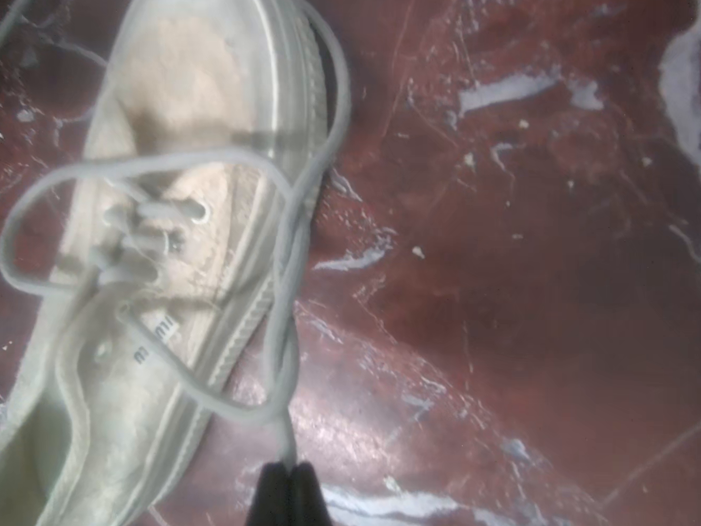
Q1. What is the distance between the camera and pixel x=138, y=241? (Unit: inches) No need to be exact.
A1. 5

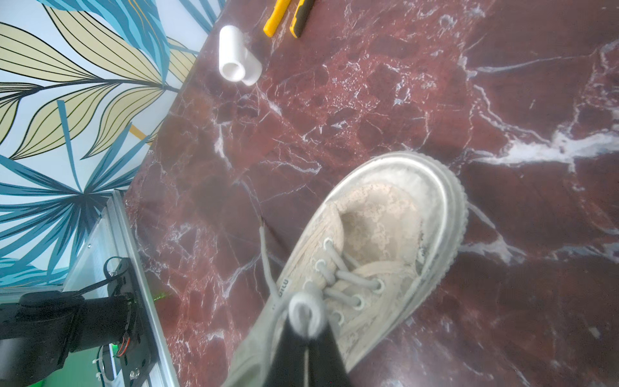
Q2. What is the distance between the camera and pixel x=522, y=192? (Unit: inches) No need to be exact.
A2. 6

